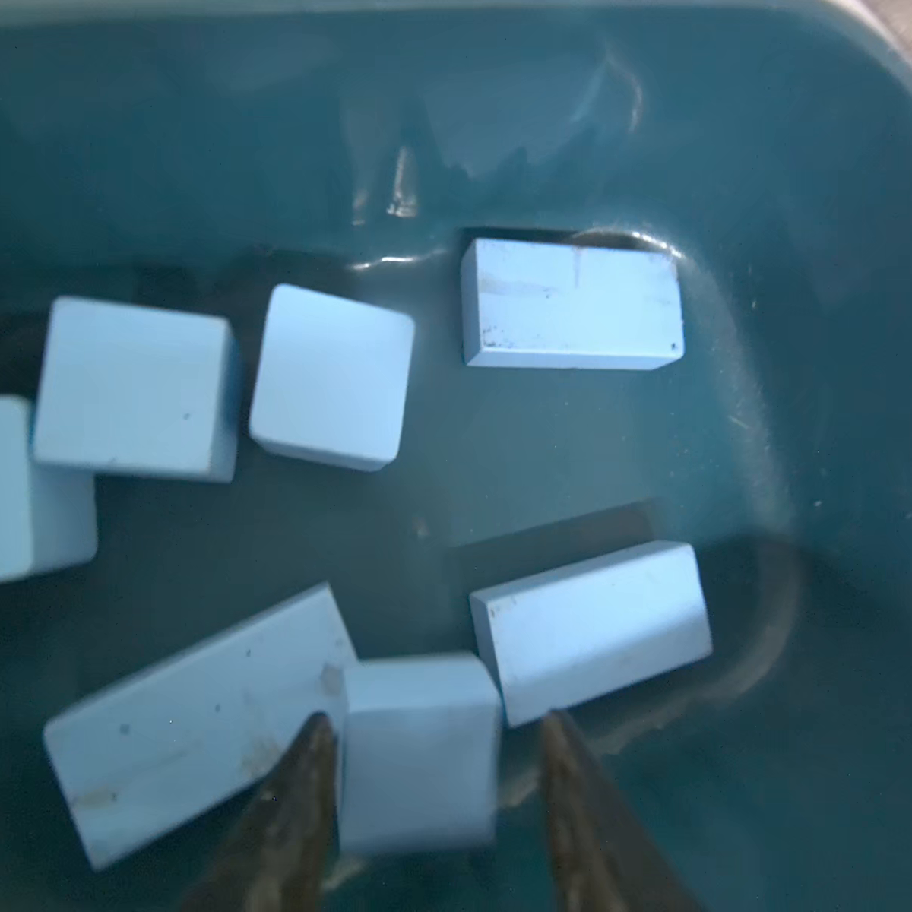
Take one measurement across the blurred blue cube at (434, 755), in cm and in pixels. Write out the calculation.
Real span ≈ 2.9 cm
Edge pixels: (344, 754), (497, 756)
Span in pixels = √((497 - 344)² + (756 - 754)²) = 153 px
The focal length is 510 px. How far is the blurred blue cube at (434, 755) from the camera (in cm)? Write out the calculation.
Distance from the camera = focal length · real span / span in pixels = 510 · 2.9 / 153 = 9.7 cm
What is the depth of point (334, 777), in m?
0.098
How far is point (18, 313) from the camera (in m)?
0.116
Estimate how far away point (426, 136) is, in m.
0.111
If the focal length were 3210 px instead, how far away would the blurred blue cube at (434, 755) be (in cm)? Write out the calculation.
Distance from the camera = focal length · real span / span in pixels = 3210 · 2.9 / 153 = 60.8 cm
